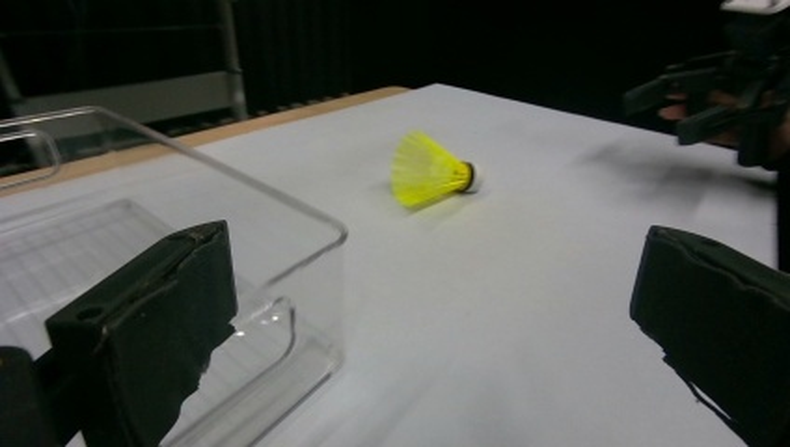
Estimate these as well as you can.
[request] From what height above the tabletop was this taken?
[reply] about 6.8 inches
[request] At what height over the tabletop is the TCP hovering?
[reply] about 4.2 inches
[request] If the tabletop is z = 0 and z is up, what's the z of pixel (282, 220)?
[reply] about 2.5 inches
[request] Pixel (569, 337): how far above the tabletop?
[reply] about 0.0 inches
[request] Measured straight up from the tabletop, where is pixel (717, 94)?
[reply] about 3.5 inches
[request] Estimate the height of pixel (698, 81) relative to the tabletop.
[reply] about 3.9 inches
